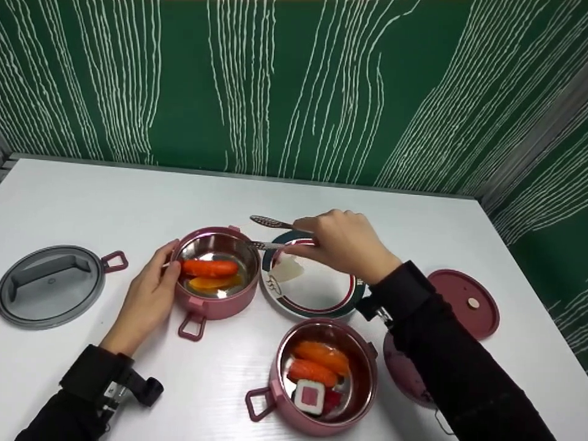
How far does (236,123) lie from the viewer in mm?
695

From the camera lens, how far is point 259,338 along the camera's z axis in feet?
1.700

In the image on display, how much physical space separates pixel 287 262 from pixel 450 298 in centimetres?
32.9

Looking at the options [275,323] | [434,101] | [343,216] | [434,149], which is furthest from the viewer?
[434,149]

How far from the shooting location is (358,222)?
452mm

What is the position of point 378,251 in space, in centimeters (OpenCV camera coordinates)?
(10.9, 4.0, 42.1)

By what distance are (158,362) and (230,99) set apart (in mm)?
492

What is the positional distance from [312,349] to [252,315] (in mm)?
119

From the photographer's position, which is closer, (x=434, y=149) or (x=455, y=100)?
(x=455, y=100)

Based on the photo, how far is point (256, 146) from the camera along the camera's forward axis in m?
0.746

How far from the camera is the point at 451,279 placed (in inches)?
26.26

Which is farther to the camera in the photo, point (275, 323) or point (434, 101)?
point (434, 101)

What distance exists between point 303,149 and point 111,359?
56.1cm

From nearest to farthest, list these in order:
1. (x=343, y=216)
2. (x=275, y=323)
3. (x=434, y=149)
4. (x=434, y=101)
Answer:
(x=343, y=216) < (x=275, y=323) < (x=434, y=101) < (x=434, y=149)

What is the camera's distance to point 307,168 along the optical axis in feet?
2.651

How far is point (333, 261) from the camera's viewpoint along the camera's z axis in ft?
1.450

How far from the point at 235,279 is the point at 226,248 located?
0.058 metres

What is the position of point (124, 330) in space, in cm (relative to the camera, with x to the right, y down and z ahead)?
(-21.4, 13.8, 40.0)

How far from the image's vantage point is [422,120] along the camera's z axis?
72.4 cm

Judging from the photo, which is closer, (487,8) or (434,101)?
(487,8)

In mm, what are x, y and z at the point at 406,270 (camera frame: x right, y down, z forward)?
(140, 62, 406)

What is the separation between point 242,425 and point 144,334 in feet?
0.594

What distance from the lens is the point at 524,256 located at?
81.4cm
